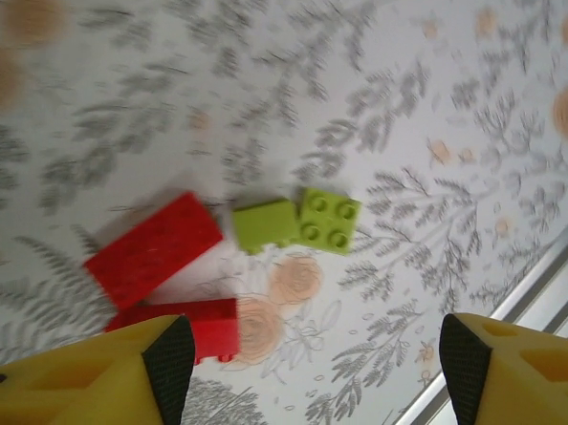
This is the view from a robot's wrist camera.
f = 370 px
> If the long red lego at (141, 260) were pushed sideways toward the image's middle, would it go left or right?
right
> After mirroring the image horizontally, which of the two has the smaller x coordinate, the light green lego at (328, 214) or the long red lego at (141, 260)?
the light green lego
